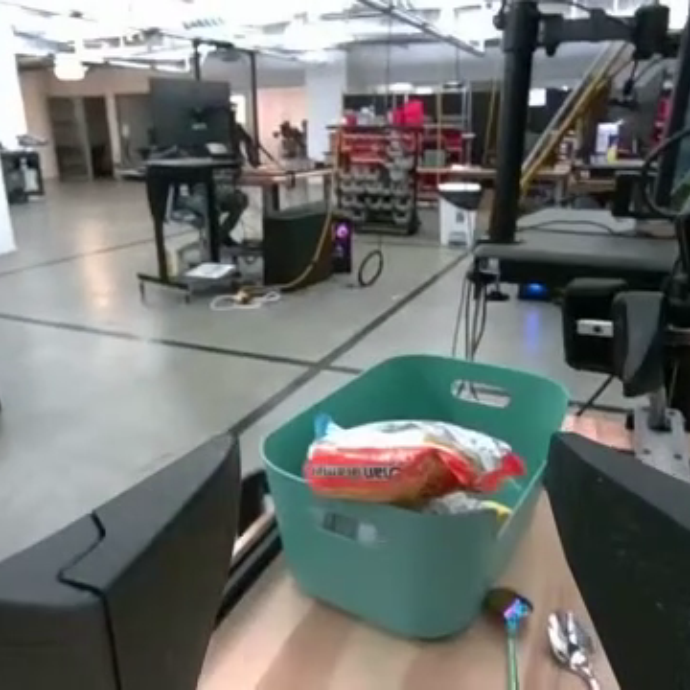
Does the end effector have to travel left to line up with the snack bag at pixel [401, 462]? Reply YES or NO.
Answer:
NO
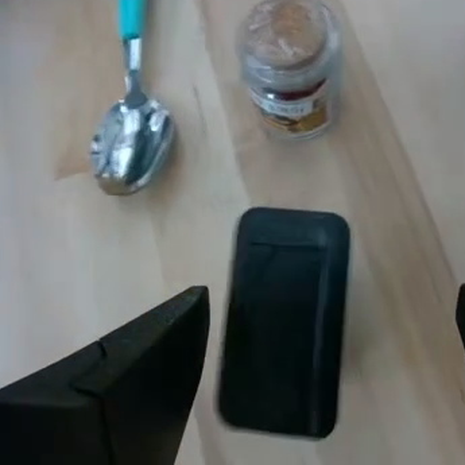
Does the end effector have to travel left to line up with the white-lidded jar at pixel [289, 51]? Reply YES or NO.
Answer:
YES
